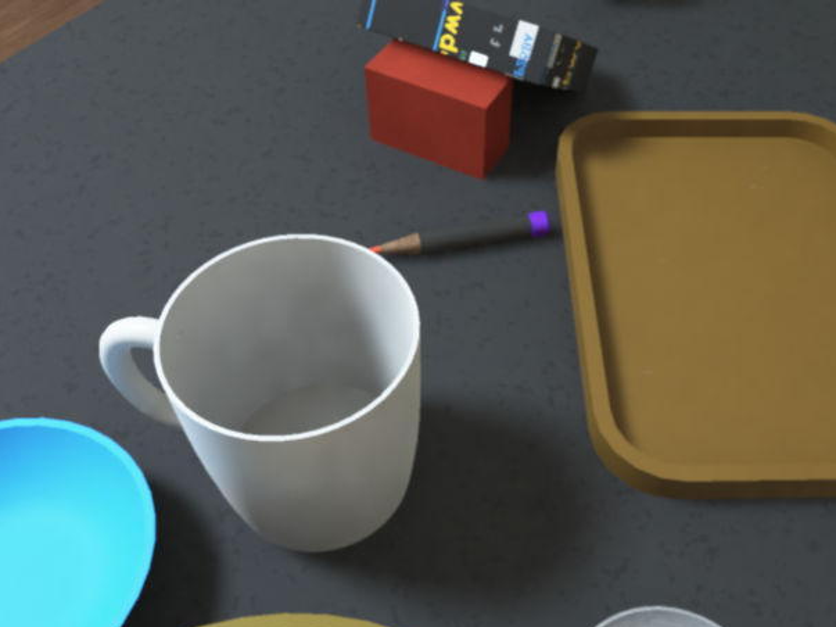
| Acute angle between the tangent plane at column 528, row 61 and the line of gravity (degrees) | 35 |
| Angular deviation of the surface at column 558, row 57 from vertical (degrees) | 0 |
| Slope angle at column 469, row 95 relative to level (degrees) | 2 |
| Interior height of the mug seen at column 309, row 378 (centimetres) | 8.2 |
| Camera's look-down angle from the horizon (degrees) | 51 |
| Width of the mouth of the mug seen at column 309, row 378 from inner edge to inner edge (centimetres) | 8.0 |
